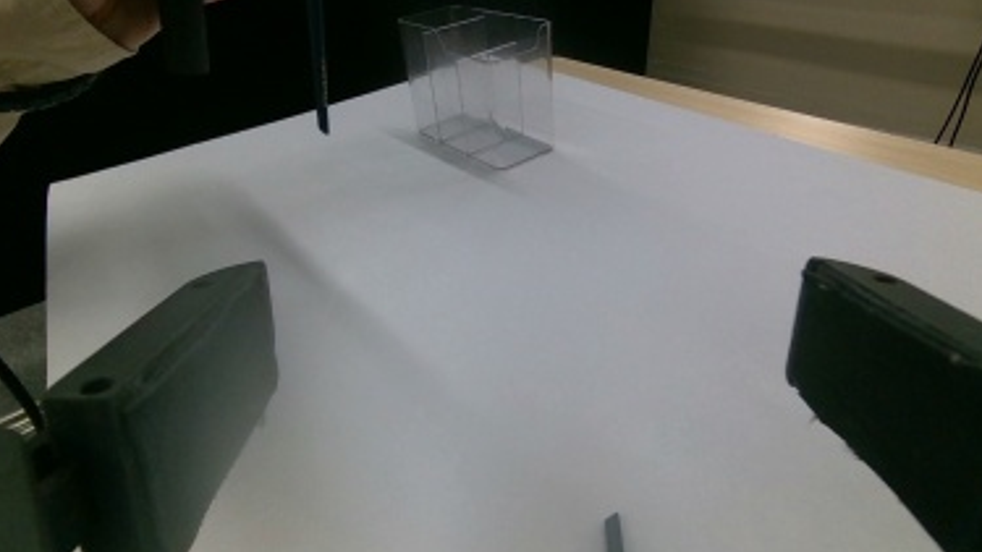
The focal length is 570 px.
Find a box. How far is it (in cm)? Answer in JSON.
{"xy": [477, 85], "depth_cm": 41.6}
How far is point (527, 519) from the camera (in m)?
0.205
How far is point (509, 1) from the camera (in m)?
1.157
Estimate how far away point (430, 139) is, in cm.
51.1
